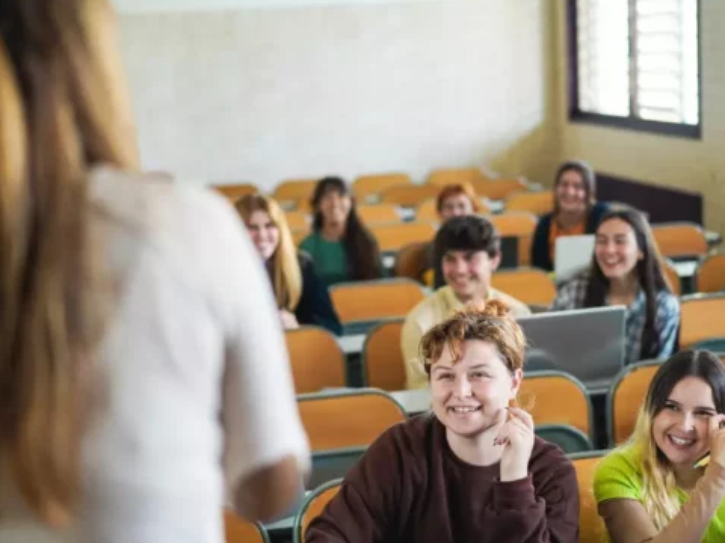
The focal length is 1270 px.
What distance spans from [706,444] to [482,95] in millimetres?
7909

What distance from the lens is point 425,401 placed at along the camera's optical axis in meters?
3.86

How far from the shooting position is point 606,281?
4.75 metres

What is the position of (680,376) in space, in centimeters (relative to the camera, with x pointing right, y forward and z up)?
(72, 289, -24)

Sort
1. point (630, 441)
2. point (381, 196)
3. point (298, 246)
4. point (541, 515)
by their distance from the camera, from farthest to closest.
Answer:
point (381, 196)
point (298, 246)
point (630, 441)
point (541, 515)

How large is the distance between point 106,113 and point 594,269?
379 cm

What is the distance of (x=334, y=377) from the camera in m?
4.59

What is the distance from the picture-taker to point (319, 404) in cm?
364

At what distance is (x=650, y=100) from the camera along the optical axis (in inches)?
352

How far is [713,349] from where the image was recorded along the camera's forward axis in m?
4.51

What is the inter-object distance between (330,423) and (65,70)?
259 cm

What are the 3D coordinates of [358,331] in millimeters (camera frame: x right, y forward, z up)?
(-16, 5300, -249)

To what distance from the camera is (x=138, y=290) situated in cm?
112

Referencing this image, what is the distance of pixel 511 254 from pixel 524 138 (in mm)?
4718

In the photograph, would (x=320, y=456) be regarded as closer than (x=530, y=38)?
Yes

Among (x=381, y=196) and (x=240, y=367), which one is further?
(x=381, y=196)

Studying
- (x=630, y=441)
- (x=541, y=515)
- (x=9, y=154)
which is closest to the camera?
(x=9, y=154)

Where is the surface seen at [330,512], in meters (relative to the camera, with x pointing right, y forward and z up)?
(-0.06, 2.53, -0.48)

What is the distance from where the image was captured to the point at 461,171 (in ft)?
32.9

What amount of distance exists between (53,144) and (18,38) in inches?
4.2

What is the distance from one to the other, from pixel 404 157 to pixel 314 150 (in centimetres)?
75

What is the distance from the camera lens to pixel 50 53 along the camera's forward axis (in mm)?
1139

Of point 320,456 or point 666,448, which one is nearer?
point 666,448
